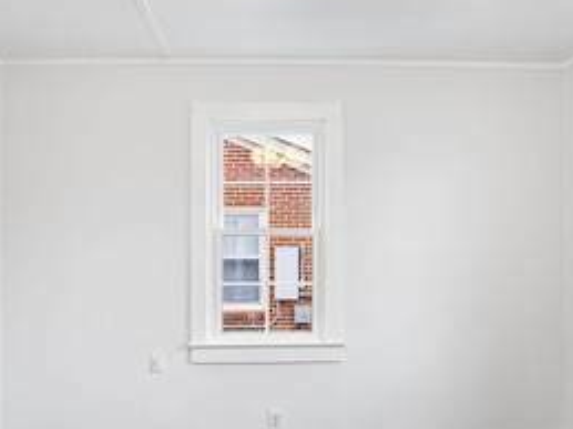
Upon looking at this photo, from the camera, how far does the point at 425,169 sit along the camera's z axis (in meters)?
4.28

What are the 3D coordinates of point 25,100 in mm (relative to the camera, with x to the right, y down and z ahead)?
(-1619, -695, 4206)

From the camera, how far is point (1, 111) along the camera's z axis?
4182 millimetres

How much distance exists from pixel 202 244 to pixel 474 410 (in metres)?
2.00

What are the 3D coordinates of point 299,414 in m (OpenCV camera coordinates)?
(0.08, 1.25, 4.09)

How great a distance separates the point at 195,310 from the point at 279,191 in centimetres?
94

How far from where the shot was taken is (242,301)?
14.0 feet

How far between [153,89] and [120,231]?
0.90 metres

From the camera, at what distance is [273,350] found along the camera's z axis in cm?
409

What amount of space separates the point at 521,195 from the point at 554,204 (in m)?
0.22

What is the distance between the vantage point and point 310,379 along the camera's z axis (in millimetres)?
4114

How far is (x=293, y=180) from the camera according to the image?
435cm

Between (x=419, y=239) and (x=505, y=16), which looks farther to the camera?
(x=419, y=239)

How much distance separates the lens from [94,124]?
13.8 ft

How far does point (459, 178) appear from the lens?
4.29 meters

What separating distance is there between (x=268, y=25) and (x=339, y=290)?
1.62 metres

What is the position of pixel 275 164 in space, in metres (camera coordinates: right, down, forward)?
(-0.07, -0.31, 4.36)

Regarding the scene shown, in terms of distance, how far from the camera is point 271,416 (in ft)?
13.4

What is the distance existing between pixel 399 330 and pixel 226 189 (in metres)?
1.42

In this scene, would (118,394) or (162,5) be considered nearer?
(162,5)
